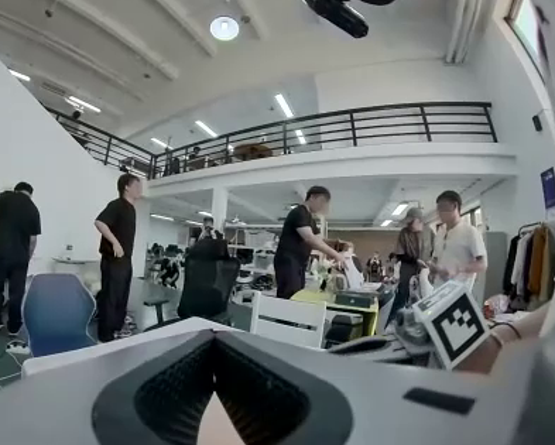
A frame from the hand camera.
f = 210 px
How far into the scene is the point at (51, 334), counting from the camera? It's about 0.65 m away.
The point at (271, 232) — depth? Estimated at 4.06 m.
With the point at (318, 168) as zero, what's the depth of the point at (202, 54)? Roughly 1.18 m.
In this picture, how far from the camera is the point at (129, 85)? It's about 4.63 m away.
Can you tell how far the point at (79, 158) is from the camera? Close to 2.10 m.
I'm checking: the point at (61, 127) further than 0.8 m from the camera? Yes or no? yes
Measure the point at (271, 232) to the point at (202, 54), straight line. The distance is about 4.91 m.
